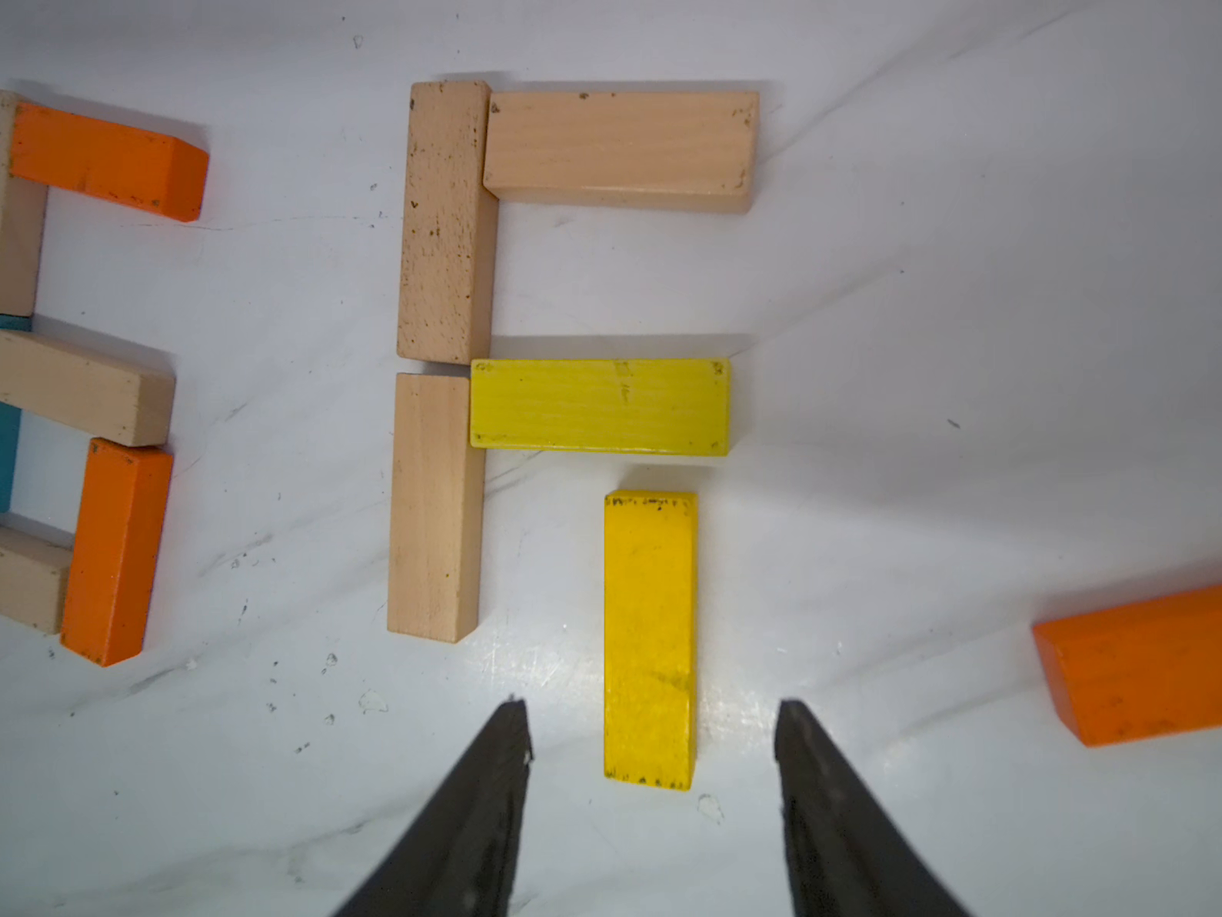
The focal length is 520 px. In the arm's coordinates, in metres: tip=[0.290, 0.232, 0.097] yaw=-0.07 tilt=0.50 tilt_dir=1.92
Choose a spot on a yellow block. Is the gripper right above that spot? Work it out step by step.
Yellow block: at (650, 631)
Going straight down, the gripper lands at: (698, 609)
Gap right in the image ≈ -0.015 m
Gap up in the image ≈ -0.008 m
Image right, in the arm's axes = (cos(yaw), sin(yaw)) = (cos(-0.07), sin(-0.07)) = (0.998, -0.070)
Image up, in the arm's axes = (-sin(yaw), cos(yaw)) = (0.070, 0.998)
Move = gap right · image right + gap up · image up = -0.015 · (0.998, -0.070) + (-0.008) · (0.070, 0.998) = (-0.016, -0.007) m
Target = tip + move = (0.290, 0.232) + (-0.016, -0.007) = (0.274, 0.225) m
Length of the move = √((-0.016)² + (-0.007)²) = 0.017 m
Lined up (within 0.02 m)? 0.017 < 0.02, so yes
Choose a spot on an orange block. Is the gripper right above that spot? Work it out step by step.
Orange block: at (1220, 647)
Going straight down, the gripper lands at: (698, 609)
Gap right in the image ≈ 0.138 m
Gap up in the image ≈ 0.001 m
Image right, in the arm's axes = (cos(yaw), sin(yaw)) = (cos(-0.07), sin(-0.07)) = (0.998, -0.070)
Image up, in the arm's axes = (-sin(yaw), cos(yaw)) = (0.070, 0.998)
Move = gap right · image right + gap up · image up = 0.138 · (0.998, -0.070) + 0.001 · (0.070, 0.998) = (0.138, -0.009) m
Target = tip + move = (0.290, 0.232) + (0.138, -0.009) = (0.428, 0.223) m
Length of the move = √(0.138² + (-0.009)²) = 0.138 m
Lined up (within 0.02 m)? 0.138 ≥ 0.02, so no
